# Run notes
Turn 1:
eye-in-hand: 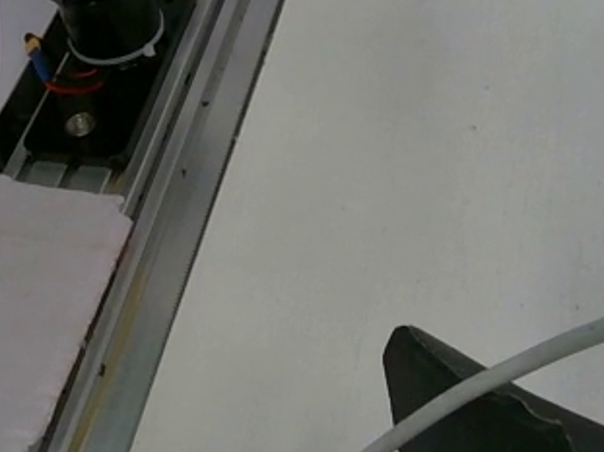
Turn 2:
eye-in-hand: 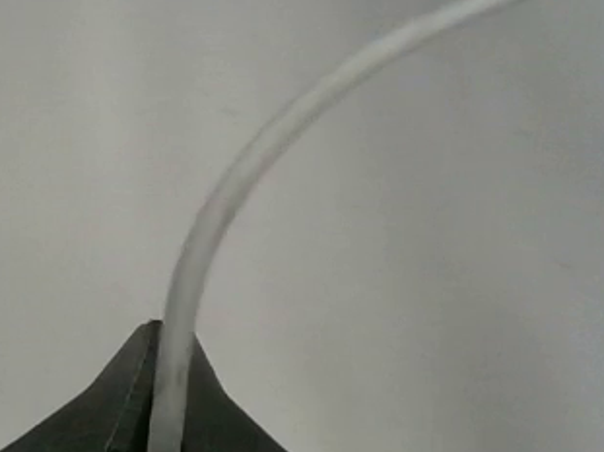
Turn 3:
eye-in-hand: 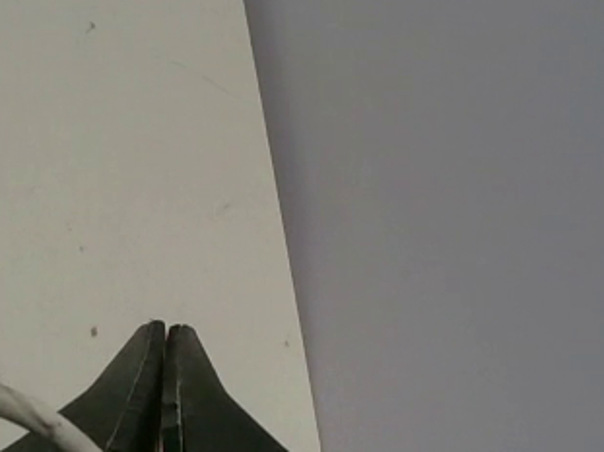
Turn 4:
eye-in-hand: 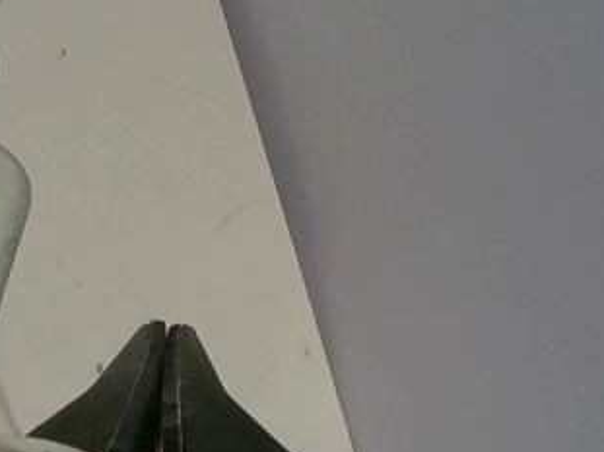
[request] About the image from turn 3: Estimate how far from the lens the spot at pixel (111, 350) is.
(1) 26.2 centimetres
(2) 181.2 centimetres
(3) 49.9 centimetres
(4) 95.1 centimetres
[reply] (3)
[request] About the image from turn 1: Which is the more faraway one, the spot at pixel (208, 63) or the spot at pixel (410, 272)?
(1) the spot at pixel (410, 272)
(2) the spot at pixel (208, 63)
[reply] (2)
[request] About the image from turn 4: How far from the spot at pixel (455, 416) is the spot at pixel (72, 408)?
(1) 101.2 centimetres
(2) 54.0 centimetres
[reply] (2)
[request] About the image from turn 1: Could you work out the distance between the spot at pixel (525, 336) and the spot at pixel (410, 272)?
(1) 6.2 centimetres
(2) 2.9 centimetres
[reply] (1)
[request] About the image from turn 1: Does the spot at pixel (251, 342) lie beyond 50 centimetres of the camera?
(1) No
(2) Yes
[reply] (1)
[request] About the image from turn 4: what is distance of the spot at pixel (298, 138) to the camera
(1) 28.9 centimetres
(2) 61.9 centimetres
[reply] (2)
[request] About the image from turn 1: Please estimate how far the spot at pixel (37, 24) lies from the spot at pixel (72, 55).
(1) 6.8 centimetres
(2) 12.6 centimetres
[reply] (1)
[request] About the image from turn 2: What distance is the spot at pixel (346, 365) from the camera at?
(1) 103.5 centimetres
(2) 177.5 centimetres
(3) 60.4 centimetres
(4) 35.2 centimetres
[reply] (4)
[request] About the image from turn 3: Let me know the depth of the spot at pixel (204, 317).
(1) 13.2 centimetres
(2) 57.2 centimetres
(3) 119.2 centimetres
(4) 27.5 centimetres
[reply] (2)
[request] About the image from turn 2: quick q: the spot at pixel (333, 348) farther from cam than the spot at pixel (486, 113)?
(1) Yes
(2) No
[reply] (2)
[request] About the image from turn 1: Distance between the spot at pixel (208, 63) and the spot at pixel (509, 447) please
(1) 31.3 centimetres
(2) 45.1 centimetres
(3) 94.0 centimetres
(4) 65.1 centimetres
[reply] (2)
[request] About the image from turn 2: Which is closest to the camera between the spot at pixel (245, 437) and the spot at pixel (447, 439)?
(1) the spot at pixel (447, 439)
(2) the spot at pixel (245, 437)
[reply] (2)
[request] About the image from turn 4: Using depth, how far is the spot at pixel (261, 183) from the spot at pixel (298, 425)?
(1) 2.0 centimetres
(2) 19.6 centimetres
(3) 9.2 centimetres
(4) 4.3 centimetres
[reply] (2)
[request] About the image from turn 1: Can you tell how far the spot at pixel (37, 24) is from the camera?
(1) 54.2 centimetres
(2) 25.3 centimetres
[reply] (1)
